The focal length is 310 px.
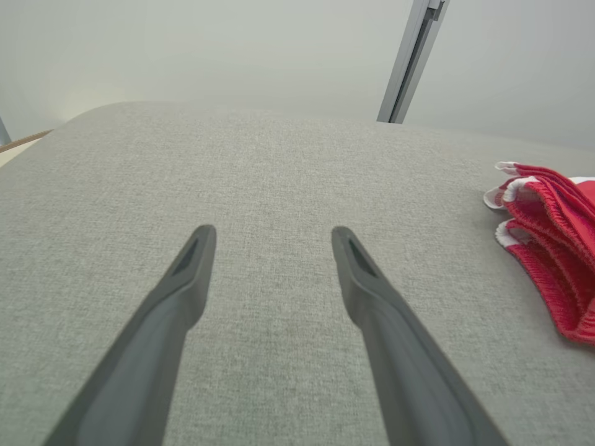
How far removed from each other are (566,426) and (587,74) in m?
0.83

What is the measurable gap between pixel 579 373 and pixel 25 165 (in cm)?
46.7

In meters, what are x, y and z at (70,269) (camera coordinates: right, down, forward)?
(-0.145, 0.030, 0.186)

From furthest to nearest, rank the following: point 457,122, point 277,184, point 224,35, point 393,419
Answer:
point 457,122 > point 224,35 > point 277,184 > point 393,419

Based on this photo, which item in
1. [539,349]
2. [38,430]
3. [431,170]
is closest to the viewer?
[38,430]

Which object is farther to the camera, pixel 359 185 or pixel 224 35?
pixel 224 35

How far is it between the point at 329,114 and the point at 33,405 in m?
0.73

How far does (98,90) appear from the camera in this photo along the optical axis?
713 mm

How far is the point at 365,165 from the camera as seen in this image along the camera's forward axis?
1.024ft

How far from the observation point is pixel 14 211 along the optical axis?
8.77 inches

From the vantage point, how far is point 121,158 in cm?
28.8

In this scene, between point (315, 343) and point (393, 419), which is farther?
point (315, 343)

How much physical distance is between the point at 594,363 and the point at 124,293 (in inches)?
11.16

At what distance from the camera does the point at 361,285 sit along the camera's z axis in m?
0.08

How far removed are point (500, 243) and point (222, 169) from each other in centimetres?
24.3

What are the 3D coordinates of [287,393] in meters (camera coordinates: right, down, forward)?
(-0.005, 0.083, 0.149)

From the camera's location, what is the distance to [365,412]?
14.8cm

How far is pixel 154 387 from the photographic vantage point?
0.199 feet

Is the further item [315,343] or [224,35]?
[224,35]

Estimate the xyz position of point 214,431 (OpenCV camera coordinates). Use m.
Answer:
(-0.037, 0.094, 0.136)

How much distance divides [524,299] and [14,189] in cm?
40.7

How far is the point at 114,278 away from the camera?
7.28 inches

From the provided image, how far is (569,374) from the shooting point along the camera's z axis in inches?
6.89
